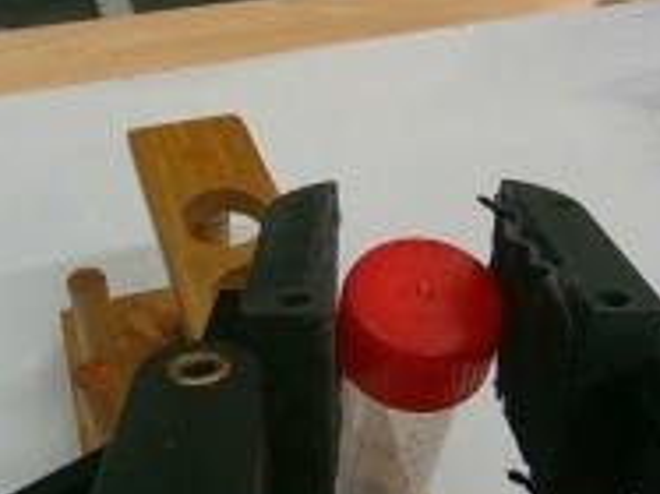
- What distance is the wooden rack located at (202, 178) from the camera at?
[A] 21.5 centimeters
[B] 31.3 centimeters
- A
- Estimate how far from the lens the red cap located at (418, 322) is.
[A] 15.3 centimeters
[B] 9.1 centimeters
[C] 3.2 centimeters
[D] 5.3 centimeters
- B
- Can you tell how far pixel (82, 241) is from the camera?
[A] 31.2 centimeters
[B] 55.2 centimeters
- A
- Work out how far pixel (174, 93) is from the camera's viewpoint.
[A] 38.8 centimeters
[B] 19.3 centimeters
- A
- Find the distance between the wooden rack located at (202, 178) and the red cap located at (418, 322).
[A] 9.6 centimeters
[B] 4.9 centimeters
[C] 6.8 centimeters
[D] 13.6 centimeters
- D
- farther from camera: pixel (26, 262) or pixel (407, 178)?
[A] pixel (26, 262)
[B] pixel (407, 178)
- B
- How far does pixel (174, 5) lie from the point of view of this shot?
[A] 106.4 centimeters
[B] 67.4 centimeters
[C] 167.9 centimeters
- C
